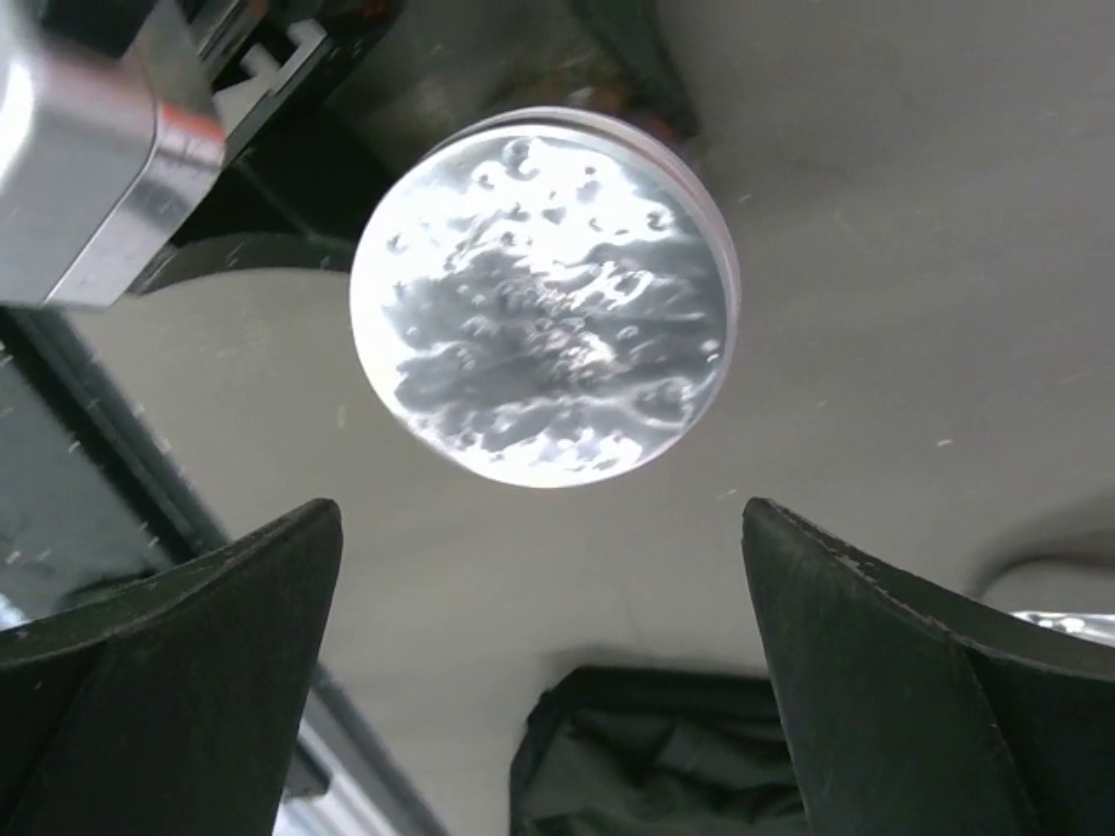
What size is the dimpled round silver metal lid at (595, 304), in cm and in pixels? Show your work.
True span ≈ 8.3 cm
Edges: (351, 304), (736, 304)
Span in the image = 736 - 351 = 385 px
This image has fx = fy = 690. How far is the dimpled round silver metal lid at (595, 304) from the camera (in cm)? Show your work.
Depth = focal length · true span / span in the image = 690 · 8.3 / 385 = 14.9 cm
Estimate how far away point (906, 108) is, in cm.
20.6
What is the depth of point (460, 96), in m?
0.218
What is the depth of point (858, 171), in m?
0.217
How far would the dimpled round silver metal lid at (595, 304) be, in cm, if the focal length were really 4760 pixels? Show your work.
Depth = focal length · true span / span in the image = 4760 · 8.3 / 385 = 102.6 cm
